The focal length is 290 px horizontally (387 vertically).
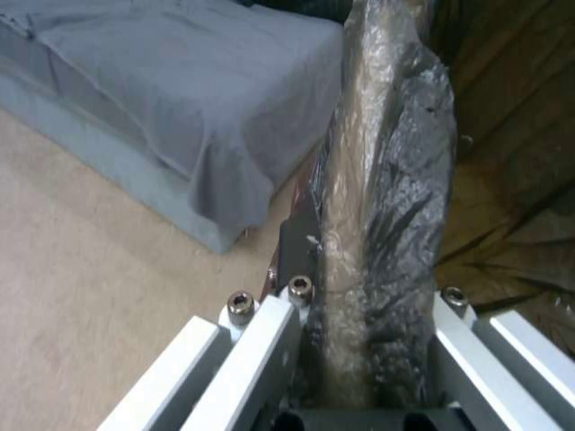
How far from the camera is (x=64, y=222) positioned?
2.399 ft

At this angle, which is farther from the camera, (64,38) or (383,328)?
(64,38)

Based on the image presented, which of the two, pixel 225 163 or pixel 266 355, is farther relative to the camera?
pixel 225 163

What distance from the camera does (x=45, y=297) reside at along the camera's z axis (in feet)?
1.985

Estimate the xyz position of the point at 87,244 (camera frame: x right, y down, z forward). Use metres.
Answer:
(-0.479, 0.046, 0.695)

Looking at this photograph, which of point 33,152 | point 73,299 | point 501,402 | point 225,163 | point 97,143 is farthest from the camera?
point 33,152

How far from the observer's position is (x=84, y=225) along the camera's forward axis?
73.2 cm

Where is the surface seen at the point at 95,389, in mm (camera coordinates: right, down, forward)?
(-332, 220, 502)

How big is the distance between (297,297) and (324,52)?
0.736 metres

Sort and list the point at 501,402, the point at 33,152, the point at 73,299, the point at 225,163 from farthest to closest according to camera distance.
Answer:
the point at 33,152 > the point at 73,299 > the point at 225,163 > the point at 501,402

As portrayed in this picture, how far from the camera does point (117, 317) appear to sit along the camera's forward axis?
1.930 ft

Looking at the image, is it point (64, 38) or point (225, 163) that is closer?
point (225, 163)

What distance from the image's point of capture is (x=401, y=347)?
8.3 centimetres

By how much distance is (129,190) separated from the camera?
0.786 metres

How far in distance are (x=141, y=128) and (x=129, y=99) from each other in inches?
1.74

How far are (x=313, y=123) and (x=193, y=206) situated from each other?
380mm

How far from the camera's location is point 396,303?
0.086 meters

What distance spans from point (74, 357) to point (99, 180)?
430mm

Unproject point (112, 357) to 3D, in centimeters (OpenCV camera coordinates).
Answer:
(-32.3, 19.2, 53.9)

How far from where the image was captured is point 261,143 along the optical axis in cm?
57.9

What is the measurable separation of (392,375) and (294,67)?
632 mm

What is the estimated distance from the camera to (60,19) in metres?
0.669

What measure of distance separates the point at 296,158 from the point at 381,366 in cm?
68.4
